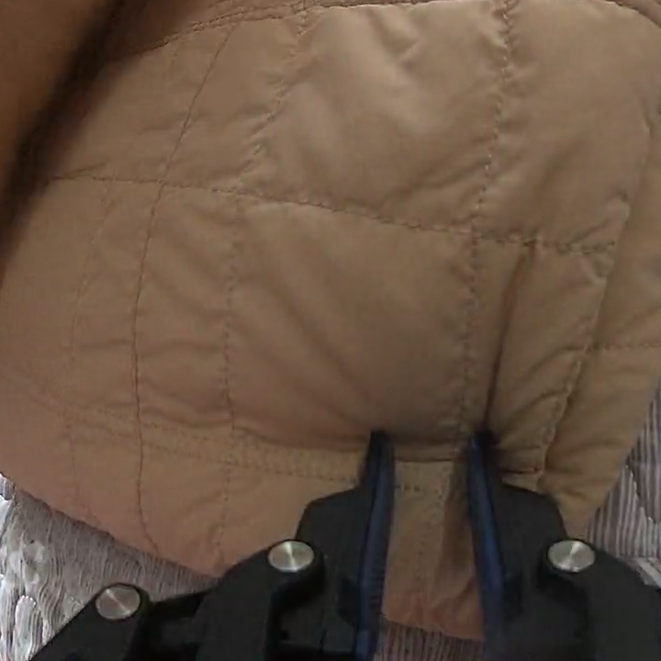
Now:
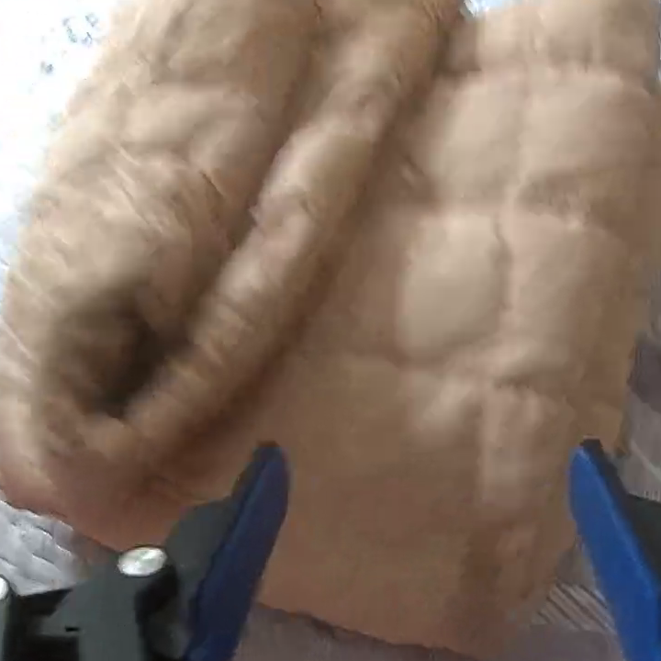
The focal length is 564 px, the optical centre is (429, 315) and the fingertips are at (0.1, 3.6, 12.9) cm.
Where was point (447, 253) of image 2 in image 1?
[415, 55]
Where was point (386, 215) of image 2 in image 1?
[335, 19]
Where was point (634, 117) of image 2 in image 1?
out of view
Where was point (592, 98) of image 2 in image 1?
out of view
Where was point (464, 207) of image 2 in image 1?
out of view
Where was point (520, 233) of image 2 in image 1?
[521, 18]
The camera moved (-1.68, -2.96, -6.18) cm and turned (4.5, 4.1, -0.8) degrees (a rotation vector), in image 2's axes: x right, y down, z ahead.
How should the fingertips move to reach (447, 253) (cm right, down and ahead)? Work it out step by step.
Same point in image 1: (415, 55)
Lens distortion: too large to triangulate
Depth by eye: about 18.2 cm
Right of the camera = (x - centre x) * depth / focal length = (447 - 429) * 18.2 / 564 = 0.6 cm
Down from the camera = (y - centre y) * depth / focal length = (253 - 315) * 18.2 / 564 = -2.0 cm
Offset = (right, down, depth) - fingertips = (0.6, -2.0, 18.2) - (0.1, 3.6, 12.9) = (0.5, -5.6, 5.3) cm
Between the fingers? no
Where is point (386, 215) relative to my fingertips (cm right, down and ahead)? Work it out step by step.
Same point in image 1: (335, 19)
Lens distortion: too large to triangulate
Depth by eye: about 19.4 cm
Right of the camera = (x - centre x) * depth / focal length = (386 - 429) * 19.4 / 564 = -1.5 cm
Down from the camera = (y - centre y) * depth / focal length = (215 - 315) * 19.4 / 564 = -3.4 cm
Offset = (right, down, depth) - fingertips = (-1.5, -3.4, 19.4) - (0.1, 3.6, 12.9) = (-1.6, -7.0, 6.5) cm
Between the fingers? no
